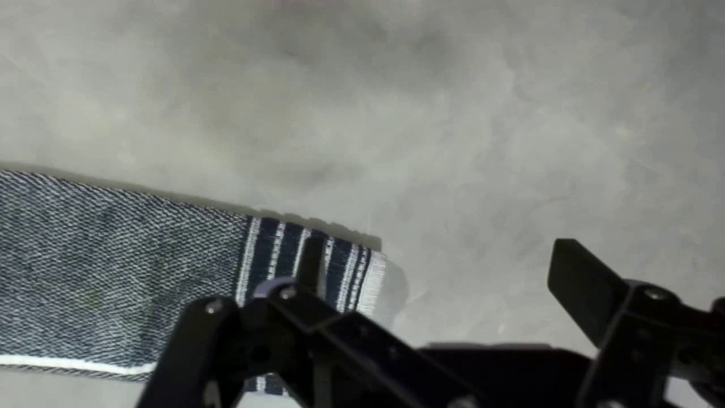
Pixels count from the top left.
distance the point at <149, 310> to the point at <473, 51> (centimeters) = 31
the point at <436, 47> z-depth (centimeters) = 32
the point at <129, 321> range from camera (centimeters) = 30
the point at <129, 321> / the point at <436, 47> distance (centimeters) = 30
